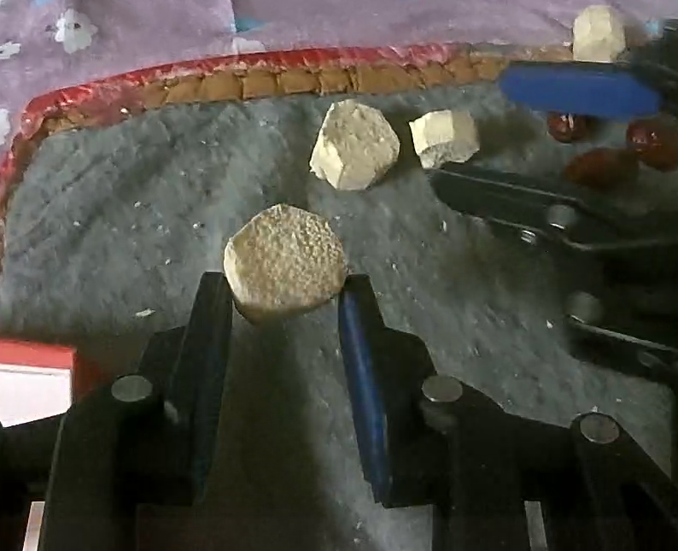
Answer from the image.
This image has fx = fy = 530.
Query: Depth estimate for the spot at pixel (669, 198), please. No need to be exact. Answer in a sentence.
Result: The image puts the spot at pixel (669, 198) at a depth of 21 centimeters.
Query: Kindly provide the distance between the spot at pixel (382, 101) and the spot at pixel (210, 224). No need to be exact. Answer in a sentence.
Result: The distance from the spot at pixel (382, 101) to the spot at pixel (210, 224) is 8 centimeters.
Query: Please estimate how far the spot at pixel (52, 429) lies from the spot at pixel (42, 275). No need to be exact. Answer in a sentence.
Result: Measured point to point, the spot at pixel (52, 429) and the spot at pixel (42, 275) are 11 centimeters apart.
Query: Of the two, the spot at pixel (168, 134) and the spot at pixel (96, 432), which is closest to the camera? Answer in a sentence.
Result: In the comparison between the spot at pixel (168, 134) and the spot at pixel (96, 432), the closer to the camera is the spot at pixel (96, 432).
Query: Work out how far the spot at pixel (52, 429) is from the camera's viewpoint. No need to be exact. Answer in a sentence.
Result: The distance between the lens and the spot at pixel (52, 429) is 7 centimeters.
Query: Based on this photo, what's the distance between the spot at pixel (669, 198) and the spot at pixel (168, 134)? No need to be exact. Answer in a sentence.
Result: The spot at pixel (669, 198) and the spot at pixel (168, 134) are 22 centimeters apart.
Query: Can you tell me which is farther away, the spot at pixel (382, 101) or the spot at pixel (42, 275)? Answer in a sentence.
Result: Comparing how far the spot at pixel (382, 101) and the spot at pixel (42, 275) are from the camera, the farther is the spot at pixel (382, 101).
